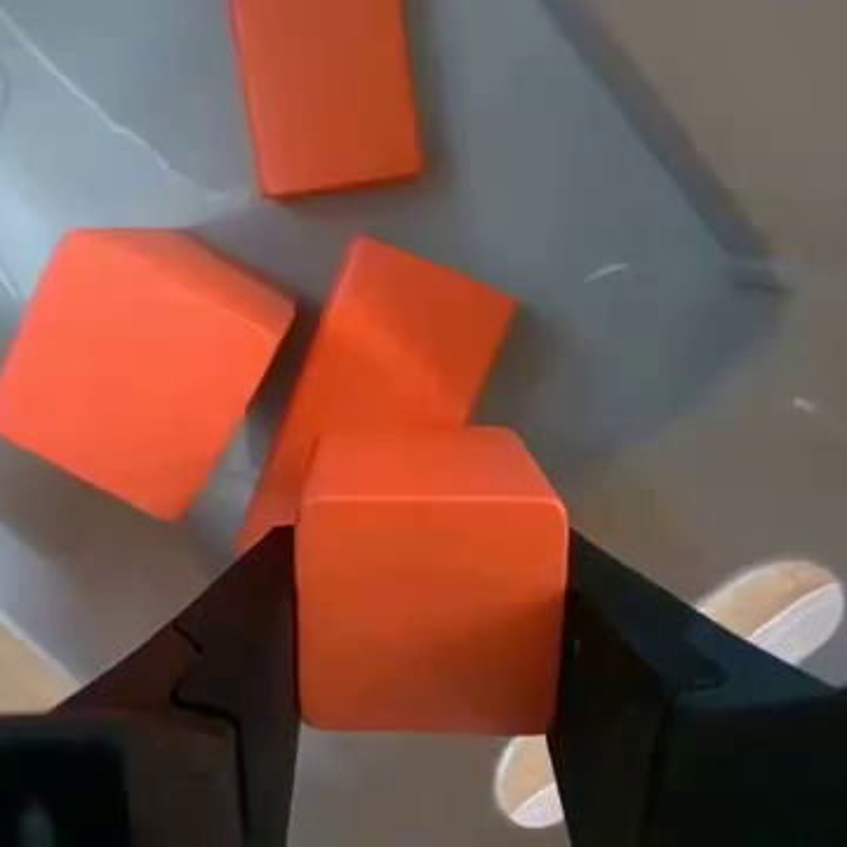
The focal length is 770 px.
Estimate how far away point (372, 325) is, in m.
0.125
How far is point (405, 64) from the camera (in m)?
0.129
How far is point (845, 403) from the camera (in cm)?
12.2
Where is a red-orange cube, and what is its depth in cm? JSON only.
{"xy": [431, 542], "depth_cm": 8.2}
